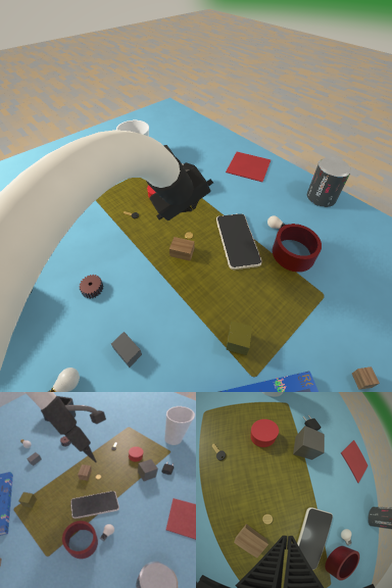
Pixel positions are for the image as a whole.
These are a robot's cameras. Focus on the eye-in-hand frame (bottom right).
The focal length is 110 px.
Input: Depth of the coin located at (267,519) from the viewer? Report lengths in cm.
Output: ~18.5 cm
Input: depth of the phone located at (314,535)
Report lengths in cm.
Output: ~21.3 cm
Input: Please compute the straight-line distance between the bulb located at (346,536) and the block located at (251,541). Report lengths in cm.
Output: ~21.9 cm
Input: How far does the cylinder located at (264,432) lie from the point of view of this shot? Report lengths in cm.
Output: ~16.9 cm
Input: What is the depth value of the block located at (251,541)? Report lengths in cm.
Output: ~14.7 cm
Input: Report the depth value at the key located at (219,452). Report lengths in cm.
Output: ~15.6 cm
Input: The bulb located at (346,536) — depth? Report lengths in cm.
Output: ~22.9 cm
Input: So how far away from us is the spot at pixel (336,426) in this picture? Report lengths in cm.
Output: ~28.1 cm
